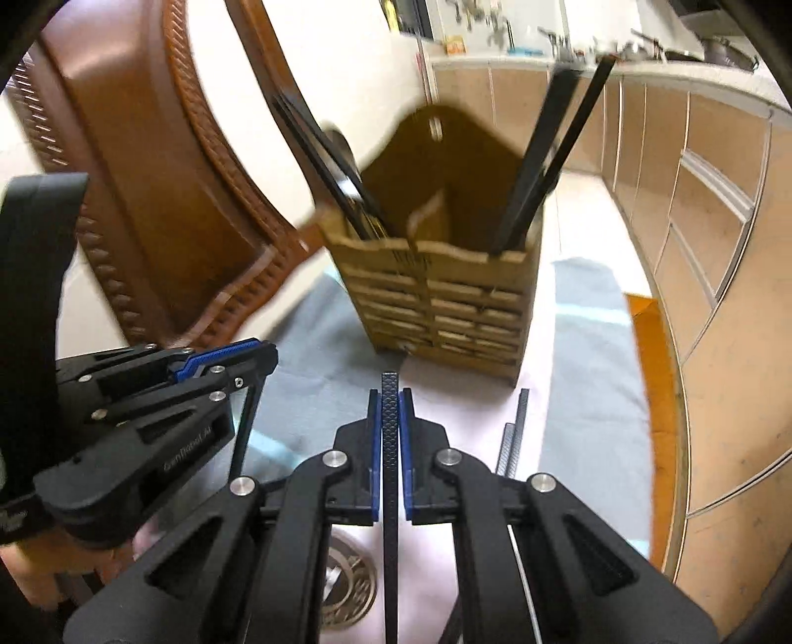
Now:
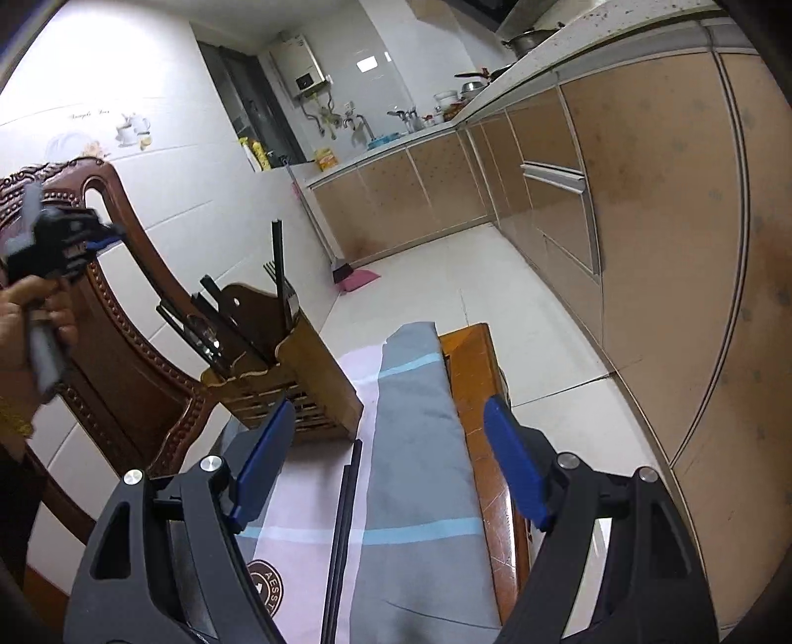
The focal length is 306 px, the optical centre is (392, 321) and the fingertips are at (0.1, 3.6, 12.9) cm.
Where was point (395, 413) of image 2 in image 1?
[579, 373]
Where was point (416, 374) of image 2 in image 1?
[608, 331]
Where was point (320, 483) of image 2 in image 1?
[462, 433]
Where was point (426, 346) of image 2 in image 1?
[613, 297]
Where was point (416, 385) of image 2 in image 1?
[608, 345]
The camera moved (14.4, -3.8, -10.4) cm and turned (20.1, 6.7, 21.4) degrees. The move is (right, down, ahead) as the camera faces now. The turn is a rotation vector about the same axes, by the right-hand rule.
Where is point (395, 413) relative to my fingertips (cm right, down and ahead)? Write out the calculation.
Same point in image 1: (579, 373)
Lens distortion: too large to triangulate
Estimated depth: about 31.6 cm
Right of the camera: about 0.3 cm
Down from the camera: about 9.8 cm
Offset = (right, down, depth) - fingertips = (0.3, 9.8, 31.6) - (0.1, 3.6, 12.9) = (0.2, 6.2, 18.7) cm
Would closing now pinch that exact spot? no
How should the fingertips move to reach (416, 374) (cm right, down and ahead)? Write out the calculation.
Same point in image 1: (608, 331)
Lens distortion: too large to triangulate
Estimated depth: about 35.0 cm
Right of the camera = (x - centre x) * depth / focal length = (416 - 392) * 35.0 / 306 = 2.7 cm
Down from the camera = (y - centre y) * depth / focal length = (374 - 321) * 35.0 / 306 = 6.1 cm
Offset = (right, down, depth) - fingertips = (2.7, 6.1, 35.0) - (0.1, 3.6, 12.9) = (2.6, 2.5, 22.1) cm
Would closing now pinch that exact spot? no
